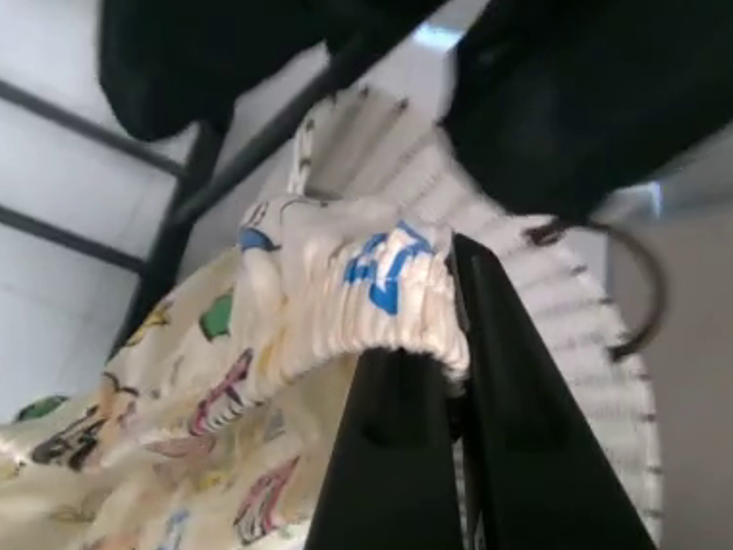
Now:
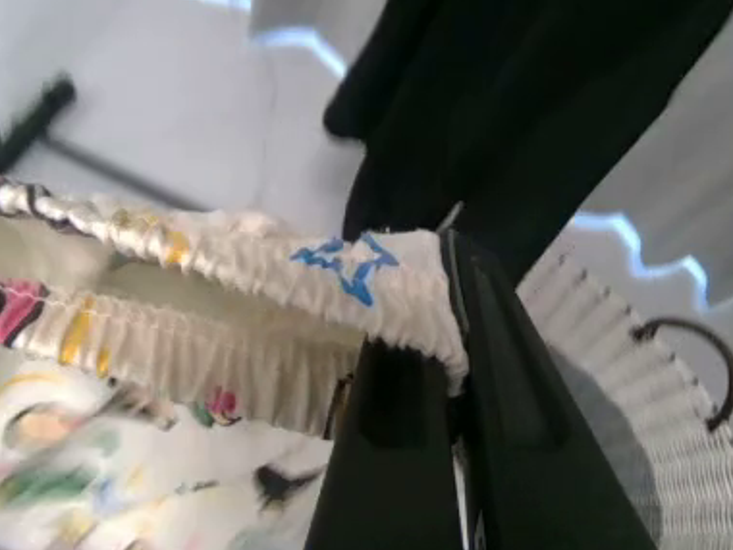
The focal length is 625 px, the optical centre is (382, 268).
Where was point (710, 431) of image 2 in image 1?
[615, 359]
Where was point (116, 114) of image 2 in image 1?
out of view
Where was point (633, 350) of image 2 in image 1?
[527, 255]
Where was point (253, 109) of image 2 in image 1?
out of view
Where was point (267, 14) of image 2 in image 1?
out of view
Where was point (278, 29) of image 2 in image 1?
out of view
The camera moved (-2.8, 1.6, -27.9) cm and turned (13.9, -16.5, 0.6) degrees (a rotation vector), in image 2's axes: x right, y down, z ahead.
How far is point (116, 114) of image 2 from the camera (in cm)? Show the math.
In image 1: out of view, so can't triangulate
Estimated depth ~ 114.6 cm
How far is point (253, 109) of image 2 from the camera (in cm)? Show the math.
In image 1: out of view, so can't triangulate
Estimated depth ~ 125.2 cm
